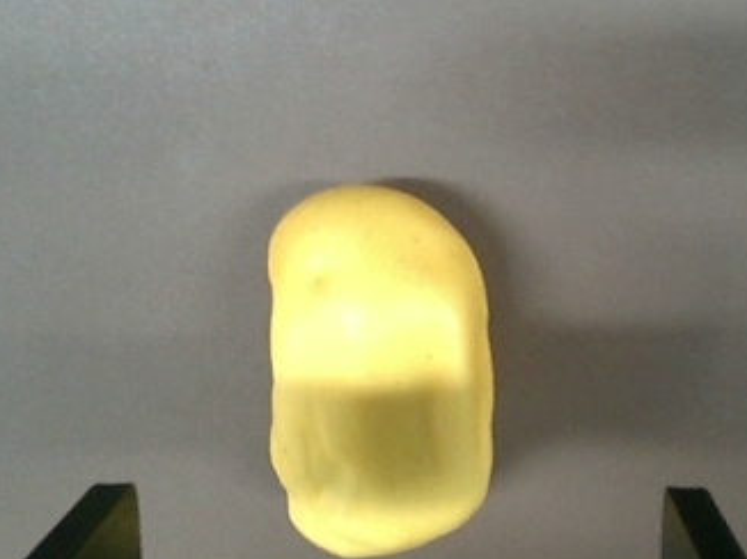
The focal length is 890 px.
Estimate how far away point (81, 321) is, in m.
0.250
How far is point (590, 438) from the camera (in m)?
0.244
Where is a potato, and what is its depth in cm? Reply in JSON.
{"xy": [376, 372], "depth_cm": 20.0}
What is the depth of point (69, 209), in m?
0.243
